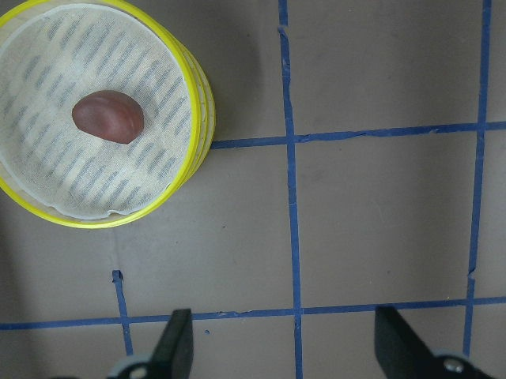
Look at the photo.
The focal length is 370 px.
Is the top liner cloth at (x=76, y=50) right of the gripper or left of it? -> left
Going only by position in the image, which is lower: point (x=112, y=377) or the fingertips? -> point (x=112, y=377)
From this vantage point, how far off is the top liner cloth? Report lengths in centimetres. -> 35.6
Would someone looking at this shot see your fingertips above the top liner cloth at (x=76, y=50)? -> no
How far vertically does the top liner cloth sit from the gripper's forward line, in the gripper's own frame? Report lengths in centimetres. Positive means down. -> -17.0
